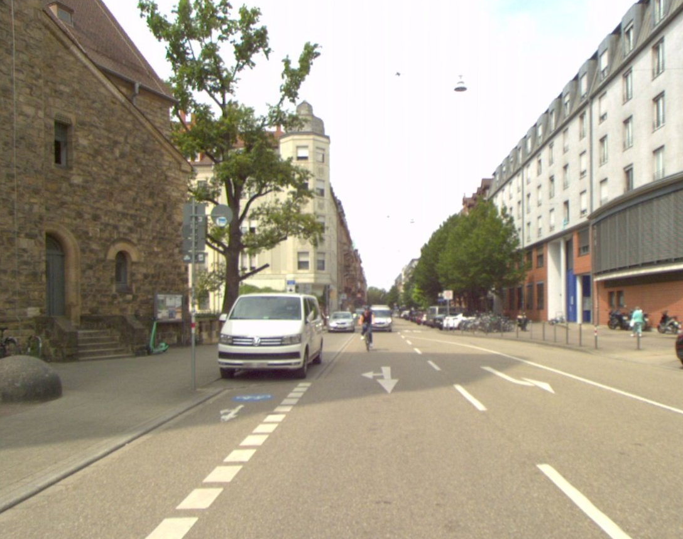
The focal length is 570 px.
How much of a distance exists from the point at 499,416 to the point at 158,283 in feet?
49.8

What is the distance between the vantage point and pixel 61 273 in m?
17.8

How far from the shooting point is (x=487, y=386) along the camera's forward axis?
38.5 feet

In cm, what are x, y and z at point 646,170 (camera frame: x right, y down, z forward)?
(1667, -526, 3067)

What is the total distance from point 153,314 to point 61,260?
371 centimetres

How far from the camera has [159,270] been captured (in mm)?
20811

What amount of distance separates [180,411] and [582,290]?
37731mm

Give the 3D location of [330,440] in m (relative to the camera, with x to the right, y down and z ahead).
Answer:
(-0.12, 2.21, 7.18)

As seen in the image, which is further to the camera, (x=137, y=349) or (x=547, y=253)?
(x=547, y=253)

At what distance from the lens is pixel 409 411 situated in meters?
9.06

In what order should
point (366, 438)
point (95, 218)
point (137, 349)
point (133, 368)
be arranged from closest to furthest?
1. point (366, 438)
2. point (133, 368)
3. point (137, 349)
4. point (95, 218)

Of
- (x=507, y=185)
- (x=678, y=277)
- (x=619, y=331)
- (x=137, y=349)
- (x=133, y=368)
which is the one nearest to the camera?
(x=133, y=368)

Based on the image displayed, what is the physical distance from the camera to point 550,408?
919 cm

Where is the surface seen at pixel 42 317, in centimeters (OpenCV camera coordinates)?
(-792, 134, 1574)

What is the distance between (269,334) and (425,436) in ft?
18.2

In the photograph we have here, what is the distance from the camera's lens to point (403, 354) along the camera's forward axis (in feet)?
68.3

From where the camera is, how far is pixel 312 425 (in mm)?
8029

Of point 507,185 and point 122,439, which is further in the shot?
point 507,185

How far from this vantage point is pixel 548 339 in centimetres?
2793

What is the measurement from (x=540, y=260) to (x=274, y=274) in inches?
998

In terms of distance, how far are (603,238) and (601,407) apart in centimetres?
2776

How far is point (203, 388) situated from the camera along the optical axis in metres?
11.7

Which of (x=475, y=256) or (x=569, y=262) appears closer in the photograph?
(x=569, y=262)
